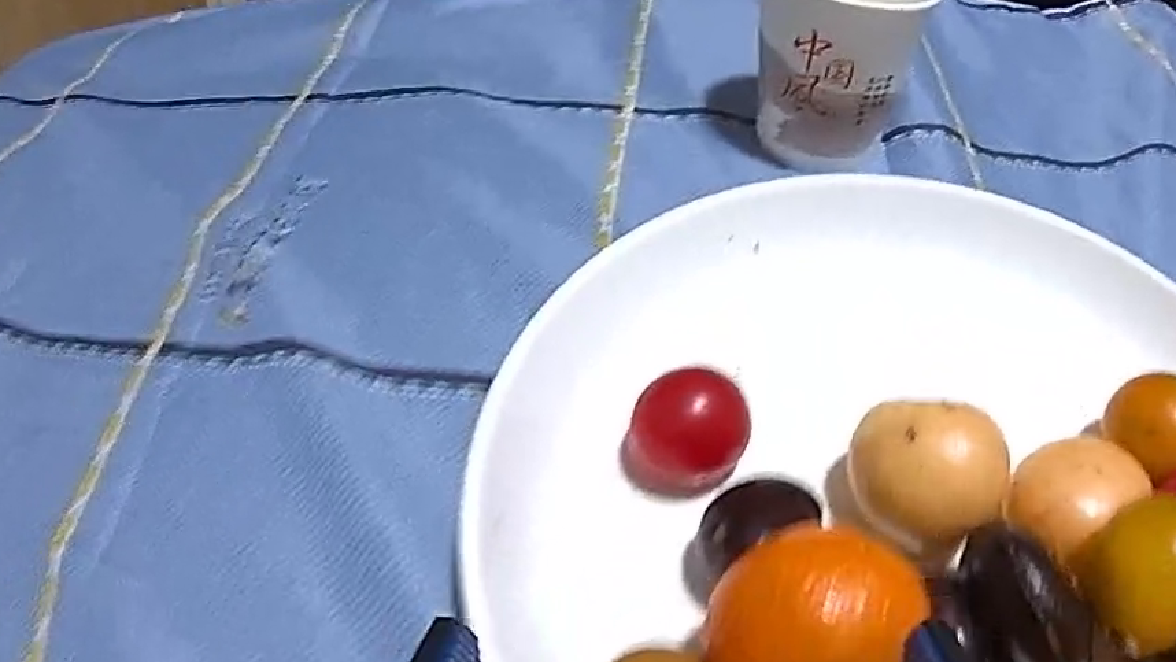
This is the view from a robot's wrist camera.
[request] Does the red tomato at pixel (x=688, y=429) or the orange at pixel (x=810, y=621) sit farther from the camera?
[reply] The red tomato
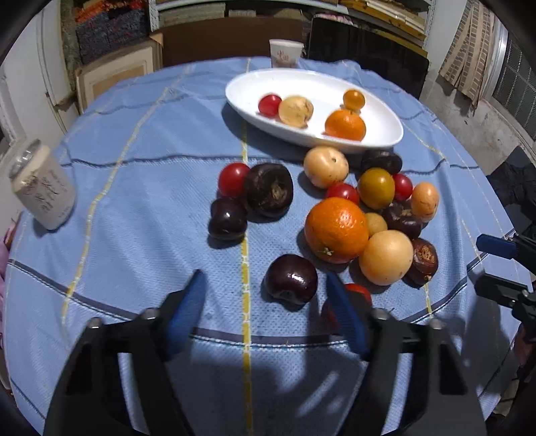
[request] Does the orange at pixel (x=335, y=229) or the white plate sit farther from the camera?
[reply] The white plate
